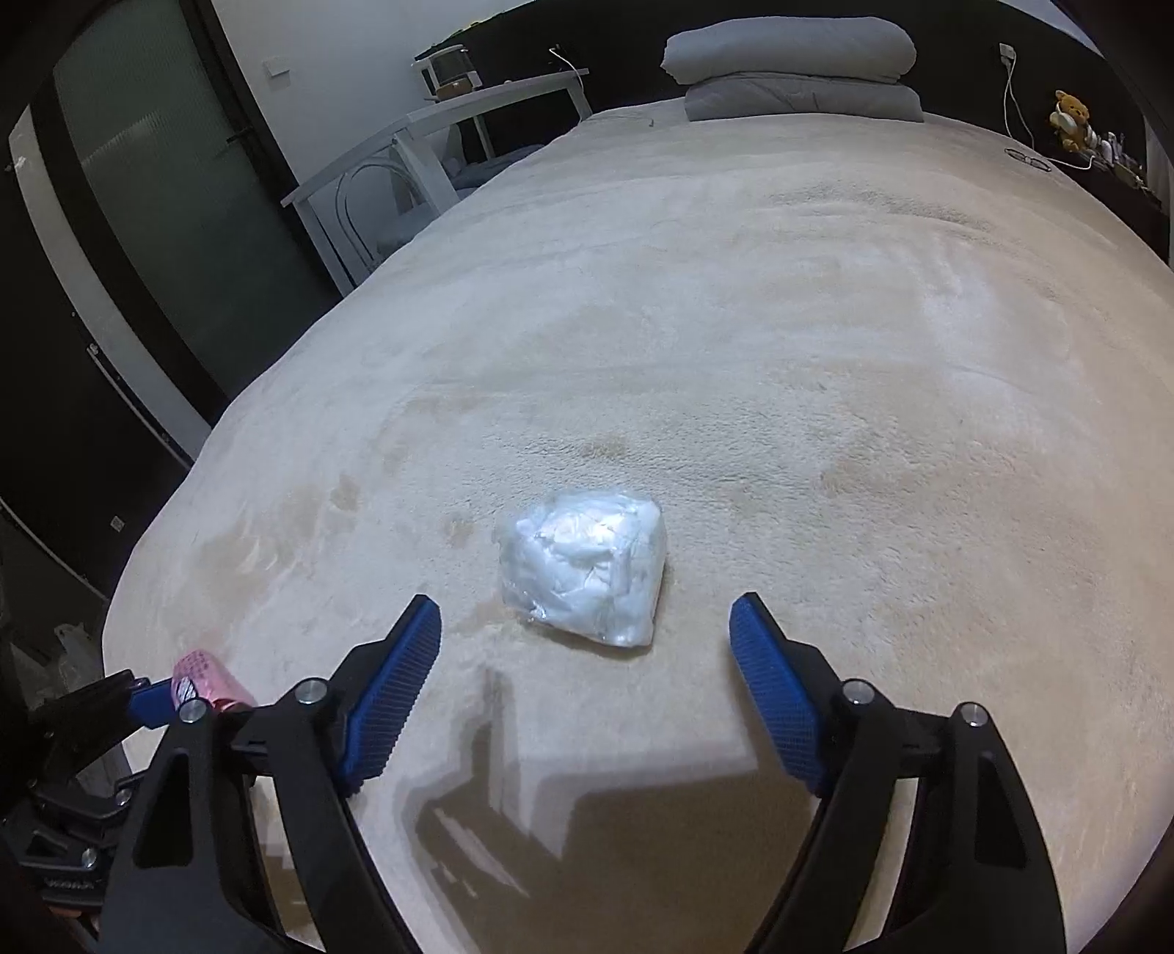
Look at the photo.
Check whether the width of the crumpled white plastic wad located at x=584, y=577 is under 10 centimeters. Yes
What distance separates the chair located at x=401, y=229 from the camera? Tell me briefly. About 113.7 centimeters from the camera.
